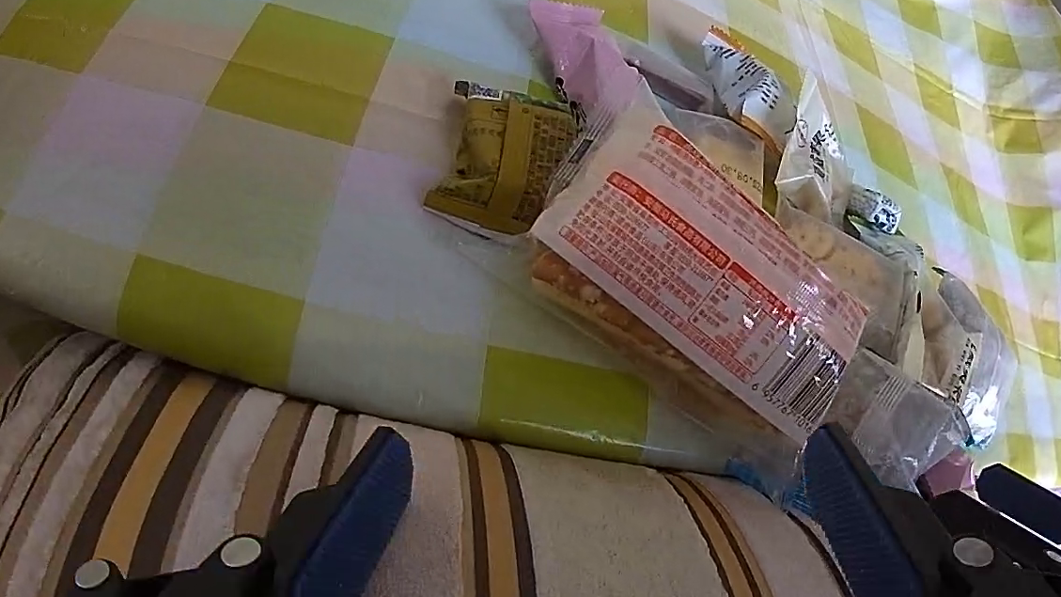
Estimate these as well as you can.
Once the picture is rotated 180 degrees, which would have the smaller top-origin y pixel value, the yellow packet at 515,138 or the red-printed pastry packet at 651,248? the red-printed pastry packet
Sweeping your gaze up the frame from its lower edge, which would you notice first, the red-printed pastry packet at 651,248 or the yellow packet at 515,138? the red-printed pastry packet
